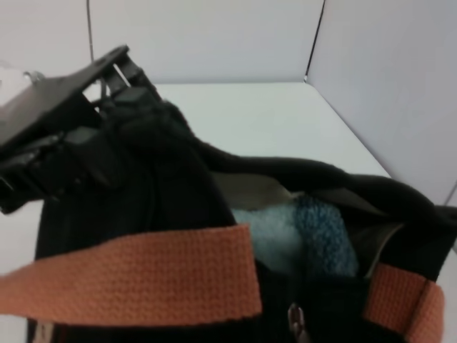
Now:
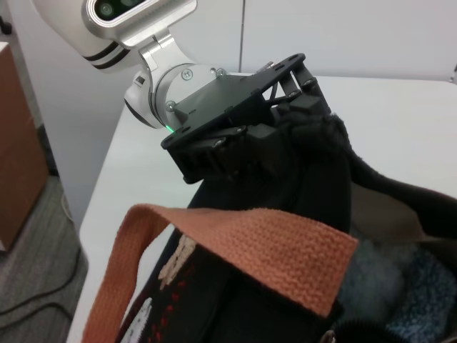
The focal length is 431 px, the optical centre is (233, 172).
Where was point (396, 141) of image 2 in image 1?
[264, 143]
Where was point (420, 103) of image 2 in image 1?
[281, 106]
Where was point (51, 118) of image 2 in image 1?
out of view
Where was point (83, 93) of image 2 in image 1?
out of view
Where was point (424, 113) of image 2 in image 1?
[286, 114]
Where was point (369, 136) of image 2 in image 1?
[238, 141]
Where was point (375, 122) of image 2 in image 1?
[243, 127]
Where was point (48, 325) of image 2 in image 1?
out of view
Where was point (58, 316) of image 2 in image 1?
out of view
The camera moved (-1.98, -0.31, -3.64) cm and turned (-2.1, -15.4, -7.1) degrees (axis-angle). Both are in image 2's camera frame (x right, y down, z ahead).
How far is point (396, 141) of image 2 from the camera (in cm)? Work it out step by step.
Same point in image 1: (264, 143)
Lens distortion: small
Corrected for the turn = (264, 143) rotated by (2.1, 15.4, 7.1) degrees = (390, 137)
Parallax in x = 390 − 396 = -6 px, too small to triangulate
Depth ≈ 65.5 cm
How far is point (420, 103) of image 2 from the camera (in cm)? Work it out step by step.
Same point in image 1: (281, 106)
Lens distortion: small
Corrected for the turn = (281, 106) rotated by (2.1, 15.4, 7.1) degrees = (415, 99)
Parallax in x = 415 − 420 = -5 px, too small to triangulate
Depth ≈ 73.7 cm
